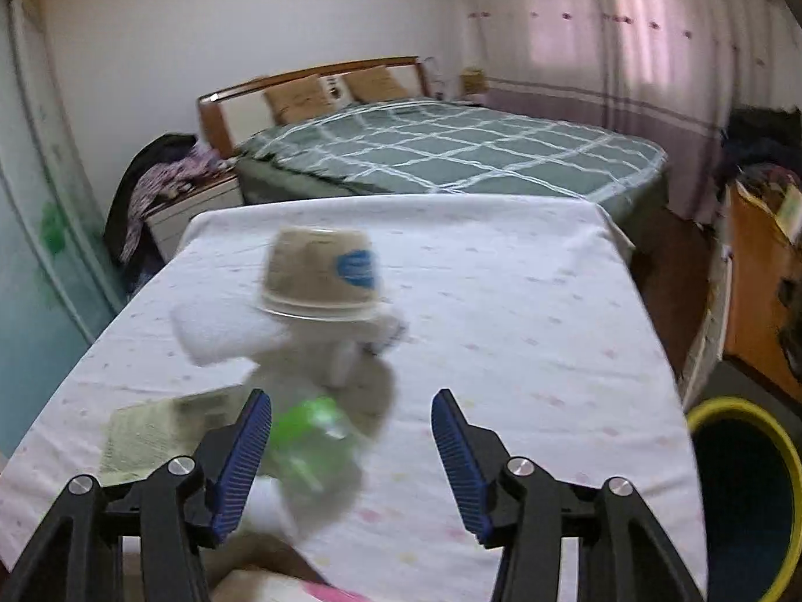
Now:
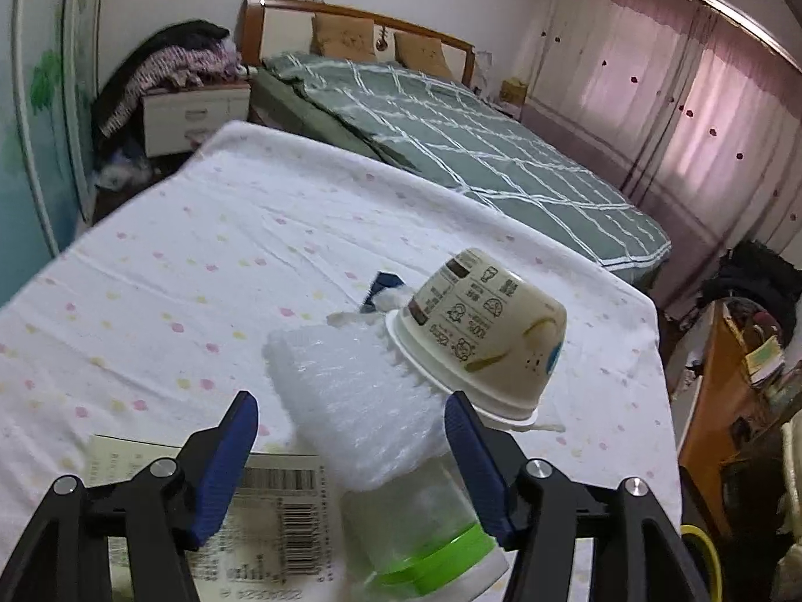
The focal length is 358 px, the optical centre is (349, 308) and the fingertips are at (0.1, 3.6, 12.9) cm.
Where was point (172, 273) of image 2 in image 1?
[167, 326]
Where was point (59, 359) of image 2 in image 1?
[101, 393]
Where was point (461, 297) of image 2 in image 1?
[275, 256]
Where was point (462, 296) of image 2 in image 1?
[276, 256]
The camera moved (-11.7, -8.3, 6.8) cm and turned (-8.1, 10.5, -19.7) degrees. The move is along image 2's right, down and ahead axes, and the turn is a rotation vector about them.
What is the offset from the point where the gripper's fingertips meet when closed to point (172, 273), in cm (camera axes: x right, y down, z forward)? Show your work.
Match in image 1: (167, 326)
Lens distortion: too large to triangulate
Depth ~ 24.6 cm
Right of the camera ~ -13.5 cm
Down from the camera ~ -2.7 cm
From the fingertips = (right, down, depth) - fingertips = (-13.5, -2.7, 24.6) - (0.1, 3.6, 12.9) = (-13.6, -6.3, 11.7) cm
Is that point where the fingertips would close? no
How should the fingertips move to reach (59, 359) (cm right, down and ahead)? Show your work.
Match in image 1: (101, 393)
Lens distortion: too large to triangulate
Depth ~ 17.3 cm
Right of the camera ~ -18.8 cm
Down from the camera ~ 3.3 cm
From the fingertips = (right, down, depth) - fingertips = (-18.8, 3.3, 17.3) - (0.1, 3.6, 12.9) = (-18.9, -0.3, 4.4) cm
Is that point where the fingertips would close? no
